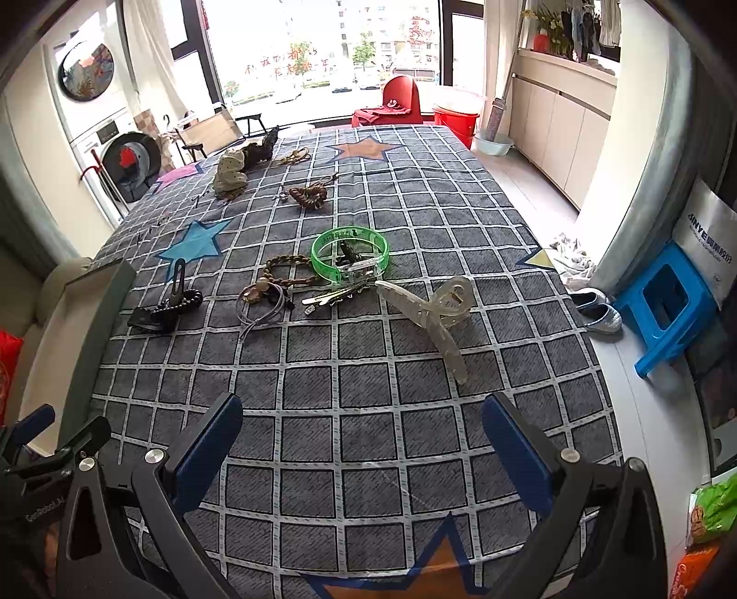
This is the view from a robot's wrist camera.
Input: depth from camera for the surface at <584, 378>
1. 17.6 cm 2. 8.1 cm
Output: 1
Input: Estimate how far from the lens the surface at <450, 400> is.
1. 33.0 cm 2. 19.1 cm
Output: 2
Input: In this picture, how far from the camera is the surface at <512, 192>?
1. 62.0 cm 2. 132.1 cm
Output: 2
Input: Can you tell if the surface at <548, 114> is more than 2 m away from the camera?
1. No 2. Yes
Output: 1
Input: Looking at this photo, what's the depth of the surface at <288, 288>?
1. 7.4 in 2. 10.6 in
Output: 2
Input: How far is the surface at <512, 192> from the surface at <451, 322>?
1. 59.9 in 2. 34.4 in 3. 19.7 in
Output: 1
